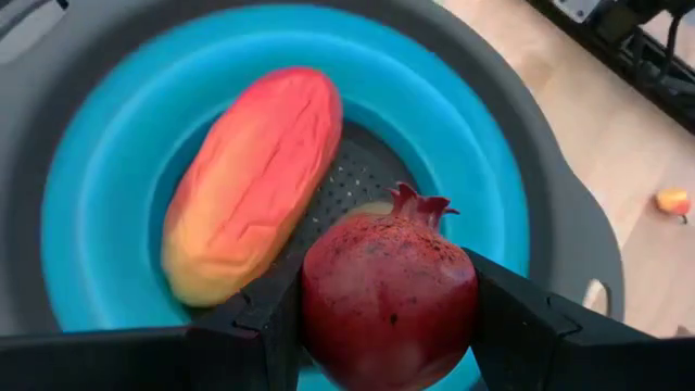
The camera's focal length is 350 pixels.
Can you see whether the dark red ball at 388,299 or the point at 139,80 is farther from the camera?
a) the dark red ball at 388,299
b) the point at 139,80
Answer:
b)
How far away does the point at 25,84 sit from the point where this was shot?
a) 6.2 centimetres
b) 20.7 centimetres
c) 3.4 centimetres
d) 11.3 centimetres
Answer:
d)
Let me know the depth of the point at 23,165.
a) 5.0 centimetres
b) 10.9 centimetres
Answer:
b)
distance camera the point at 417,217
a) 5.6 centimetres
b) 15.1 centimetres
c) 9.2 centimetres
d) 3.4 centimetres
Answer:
c)
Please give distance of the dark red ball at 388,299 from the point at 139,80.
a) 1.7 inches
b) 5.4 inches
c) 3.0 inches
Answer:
b)
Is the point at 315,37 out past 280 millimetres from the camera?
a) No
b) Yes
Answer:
a)
